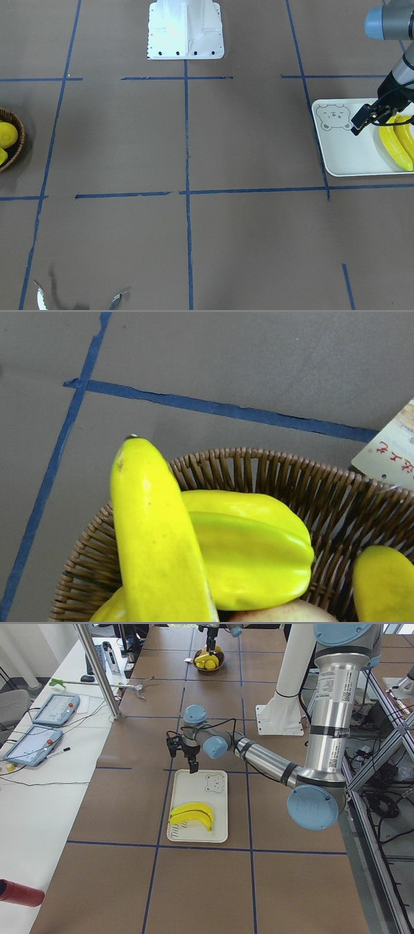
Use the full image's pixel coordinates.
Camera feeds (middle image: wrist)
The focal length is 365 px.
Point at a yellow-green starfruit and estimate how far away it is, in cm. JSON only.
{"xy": [249, 543], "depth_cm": 19.0}
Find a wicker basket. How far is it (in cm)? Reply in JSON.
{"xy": [257, 468], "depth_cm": 23.1}
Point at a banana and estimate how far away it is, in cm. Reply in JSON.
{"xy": [161, 559], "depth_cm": 15.3}
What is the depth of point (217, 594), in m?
0.19
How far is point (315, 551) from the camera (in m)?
0.24
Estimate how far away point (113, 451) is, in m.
0.29
